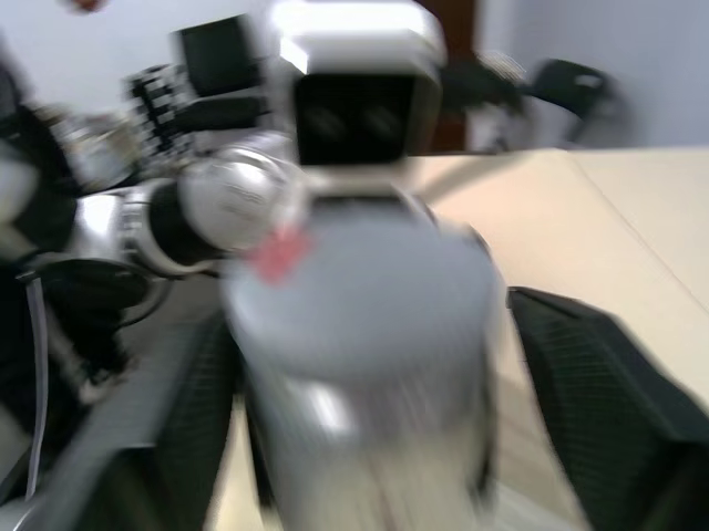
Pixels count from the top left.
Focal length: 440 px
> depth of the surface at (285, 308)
7.5 centimetres
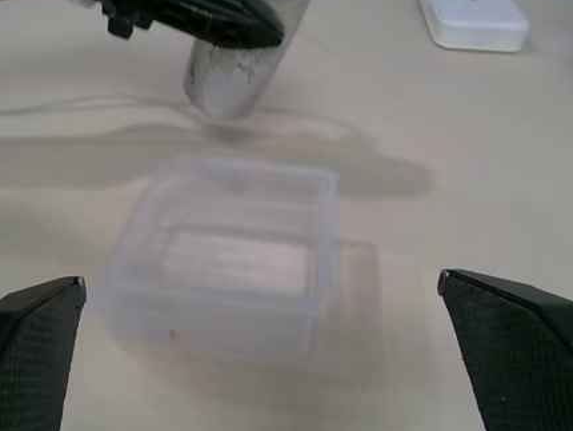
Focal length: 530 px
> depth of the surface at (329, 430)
21.0 centimetres
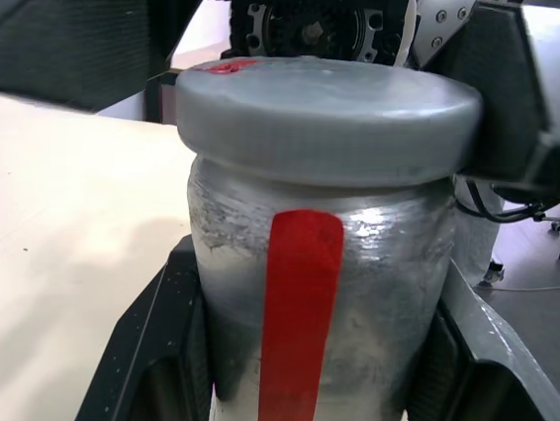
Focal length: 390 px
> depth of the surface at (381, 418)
6.9 centimetres
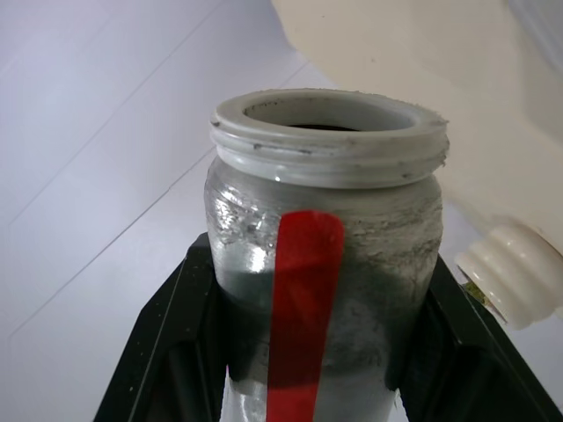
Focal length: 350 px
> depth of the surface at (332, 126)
7.5 centimetres
